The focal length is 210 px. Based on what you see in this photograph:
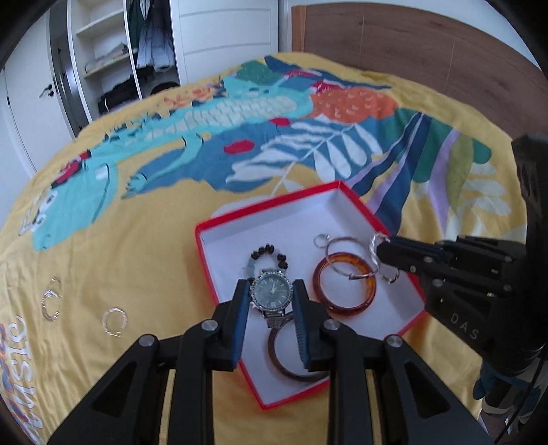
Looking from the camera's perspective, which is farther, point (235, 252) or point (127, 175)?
point (127, 175)

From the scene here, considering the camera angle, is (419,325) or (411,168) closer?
(419,325)

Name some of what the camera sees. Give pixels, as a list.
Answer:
- sparkly bracelet (51,302)
- beaded bracelet (265,255)
- wooden headboard (411,45)
- hoop (116,317)
- dark bangle (291,356)
- open wardrobe (136,51)

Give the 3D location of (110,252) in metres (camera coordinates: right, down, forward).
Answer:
(-0.240, 0.032, 0.247)

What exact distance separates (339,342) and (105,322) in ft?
0.903

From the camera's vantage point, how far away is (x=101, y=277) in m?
0.223

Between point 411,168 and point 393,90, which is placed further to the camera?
point 393,90

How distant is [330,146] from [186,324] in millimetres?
388

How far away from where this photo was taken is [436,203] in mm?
274

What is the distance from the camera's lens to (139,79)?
922 mm

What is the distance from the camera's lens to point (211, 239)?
25.2 cm

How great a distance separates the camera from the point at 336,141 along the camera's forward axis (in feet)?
1.290

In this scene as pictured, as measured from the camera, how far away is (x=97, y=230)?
0.893 ft

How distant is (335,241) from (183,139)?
15.73 inches

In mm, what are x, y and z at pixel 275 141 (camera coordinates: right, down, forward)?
(8, -176, 386)

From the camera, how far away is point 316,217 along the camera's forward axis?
0.920 ft

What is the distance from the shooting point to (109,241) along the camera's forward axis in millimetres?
258

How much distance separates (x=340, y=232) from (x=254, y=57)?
4.908ft
